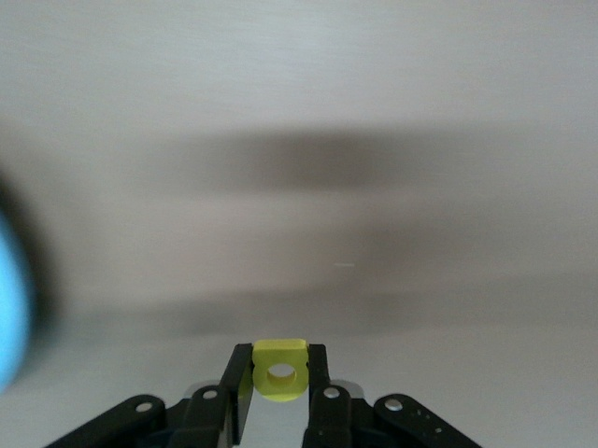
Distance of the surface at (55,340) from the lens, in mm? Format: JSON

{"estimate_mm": 223}

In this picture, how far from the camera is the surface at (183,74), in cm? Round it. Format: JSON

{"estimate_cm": 17}

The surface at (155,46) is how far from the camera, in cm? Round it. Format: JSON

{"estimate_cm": 17}

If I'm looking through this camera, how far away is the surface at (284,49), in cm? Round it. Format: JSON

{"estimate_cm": 17}

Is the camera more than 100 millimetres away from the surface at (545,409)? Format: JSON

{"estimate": true}

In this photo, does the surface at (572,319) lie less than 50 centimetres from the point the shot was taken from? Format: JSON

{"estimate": true}

